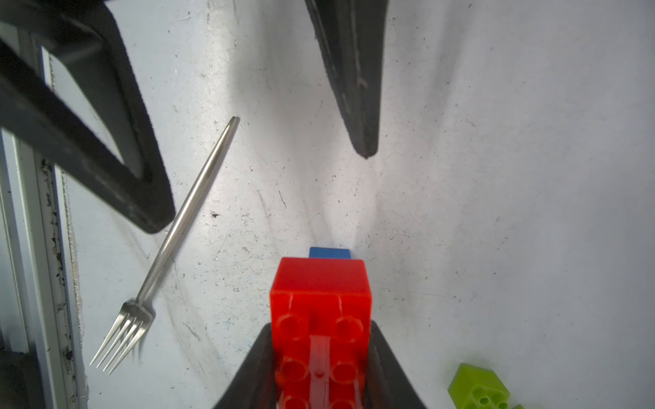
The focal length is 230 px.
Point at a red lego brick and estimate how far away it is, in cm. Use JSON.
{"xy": [335, 377], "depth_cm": 6.9}
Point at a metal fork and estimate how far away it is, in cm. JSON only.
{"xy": [133, 321], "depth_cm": 19.7}
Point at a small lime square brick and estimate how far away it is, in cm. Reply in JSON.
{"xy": [476, 389], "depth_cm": 18.9}
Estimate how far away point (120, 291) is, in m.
0.194
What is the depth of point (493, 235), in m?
0.175
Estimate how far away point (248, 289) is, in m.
0.192
